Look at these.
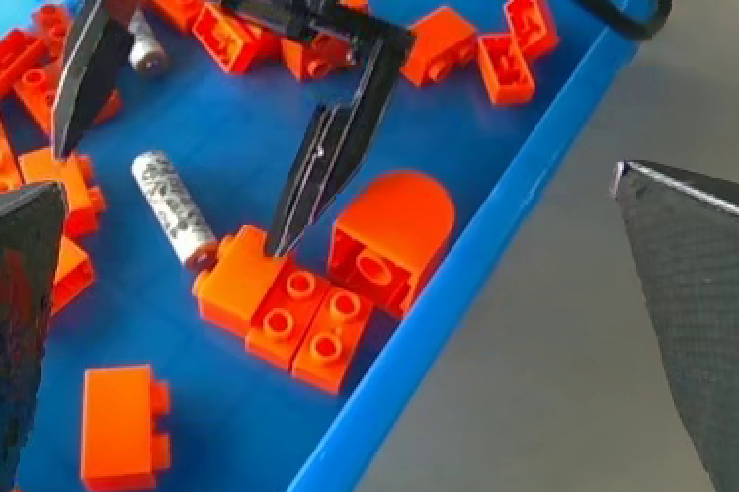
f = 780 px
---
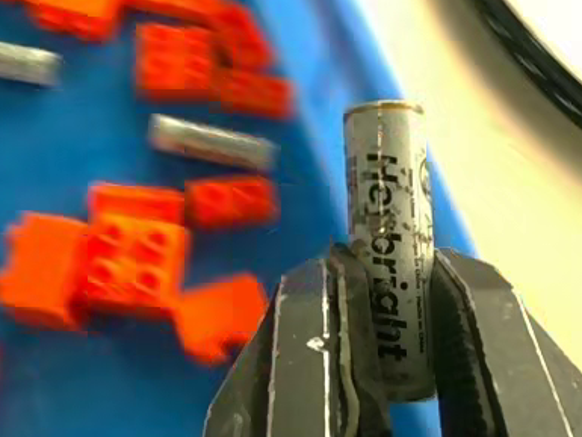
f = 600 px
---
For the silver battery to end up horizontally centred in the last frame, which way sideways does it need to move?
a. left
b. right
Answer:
b
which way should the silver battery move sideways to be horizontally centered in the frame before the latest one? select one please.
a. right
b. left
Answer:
a
